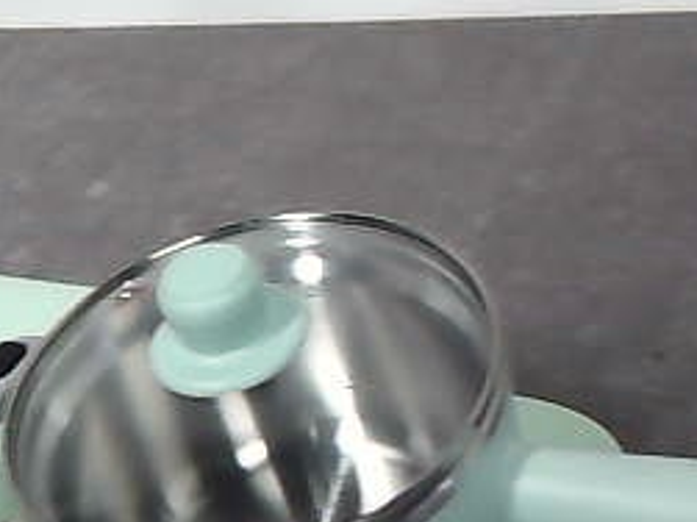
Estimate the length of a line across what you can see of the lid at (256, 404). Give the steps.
Real size ≈ 15.2 cm
Endpoints: (20, 499), (489, 311)
Apparent size = √((489 - 20)² + (499 - 311)²) = 505 px
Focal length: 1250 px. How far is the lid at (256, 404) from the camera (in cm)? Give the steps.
Depth = focal length × real size / apparent size = 1250 × 15.2 / 505 = 37.6 cm
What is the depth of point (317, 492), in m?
0.362
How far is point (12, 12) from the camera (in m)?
0.998
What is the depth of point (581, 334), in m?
0.563
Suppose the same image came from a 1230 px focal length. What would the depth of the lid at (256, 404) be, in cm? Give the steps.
Depth = focal length × real size / apparent size = 1230 × 15.2 / 505 = 37.0 cm
